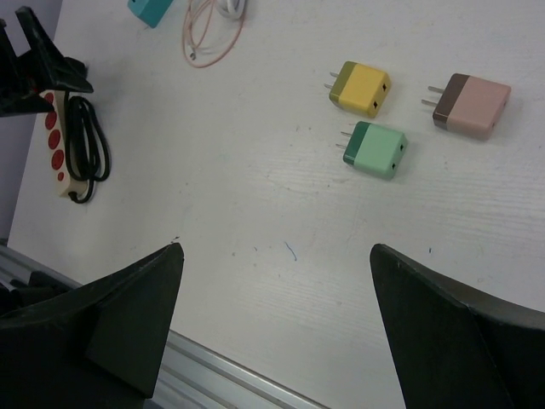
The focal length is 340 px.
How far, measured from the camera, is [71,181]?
53.5 centimetres

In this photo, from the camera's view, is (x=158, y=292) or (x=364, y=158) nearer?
(x=158, y=292)

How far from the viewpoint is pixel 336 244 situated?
13.00 inches

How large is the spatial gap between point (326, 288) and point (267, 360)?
103mm

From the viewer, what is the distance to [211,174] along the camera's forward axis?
42.5cm

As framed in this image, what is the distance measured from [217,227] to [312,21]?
26.2 cm

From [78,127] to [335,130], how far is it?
1.483ft

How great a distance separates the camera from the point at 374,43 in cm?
33.5

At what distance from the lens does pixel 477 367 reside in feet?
0.227

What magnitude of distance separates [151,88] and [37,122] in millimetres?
363

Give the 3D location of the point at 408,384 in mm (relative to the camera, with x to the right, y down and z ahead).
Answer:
(41, 56, 106)

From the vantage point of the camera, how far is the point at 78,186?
0.543 meters

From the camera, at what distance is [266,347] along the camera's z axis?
356 mm

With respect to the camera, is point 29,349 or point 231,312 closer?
point 29,349

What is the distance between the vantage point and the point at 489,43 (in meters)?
0.284

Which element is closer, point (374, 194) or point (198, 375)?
point (374, 194)

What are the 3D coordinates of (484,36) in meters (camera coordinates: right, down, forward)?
(0.178, -0.150, 0.286)

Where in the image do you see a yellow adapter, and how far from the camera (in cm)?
(362,88), 30.9 cm
